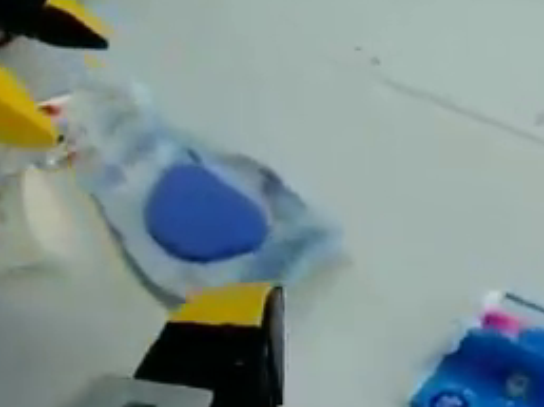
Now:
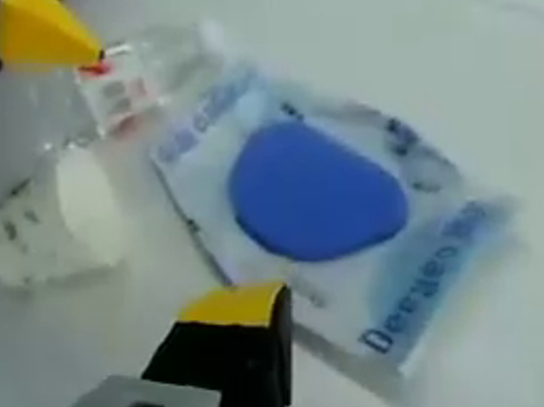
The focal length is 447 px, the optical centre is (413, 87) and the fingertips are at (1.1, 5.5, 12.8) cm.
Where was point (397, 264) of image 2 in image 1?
[255, 268]
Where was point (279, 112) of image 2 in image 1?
[185, 156]
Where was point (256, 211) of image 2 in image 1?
[163, 227]
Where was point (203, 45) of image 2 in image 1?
[132, 100]
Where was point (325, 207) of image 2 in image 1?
[211, 226]
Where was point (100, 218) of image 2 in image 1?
[51, 224]
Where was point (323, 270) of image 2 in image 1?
[207, 269]
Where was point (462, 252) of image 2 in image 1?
[299, 262]
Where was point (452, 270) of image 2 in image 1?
[291, 275]
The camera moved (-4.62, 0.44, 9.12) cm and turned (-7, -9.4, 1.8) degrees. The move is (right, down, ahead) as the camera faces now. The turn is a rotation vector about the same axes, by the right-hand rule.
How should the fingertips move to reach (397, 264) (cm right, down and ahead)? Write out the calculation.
In image 1: (255, 268)
Lens distortion: too large to triangulate
Estimated depth ≈ 19.1 cm
Right of the camera ≈ -0.7 cm
Down from the camera ≈ 8.0 cm
From the fingertips = (right, down, depth) - fingertips = (-0.7, 8.0, 19.1) - (1.1, 5.5, 12.8) = (-1.8, 2.5, 6.3) cm
Would the fingertips close on that exact spot? no
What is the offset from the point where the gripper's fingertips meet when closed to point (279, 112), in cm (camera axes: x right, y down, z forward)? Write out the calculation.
In image 1: (185, 156)
Lens distortion: too large to triangulate
Estimated depth ≈ 27.7 cm
Right of the camera ≈ -8.6 cm
Down from the camera ≈ 1.6 cm
From the fingertips = (right, down, depth) - fingertips = (-8.6, 1.6, 27.7) - (1.1, 5.5, 12.8) = (-9.7, -3.9, 14.9) cm
Would the fingertips close on that exact spot? no
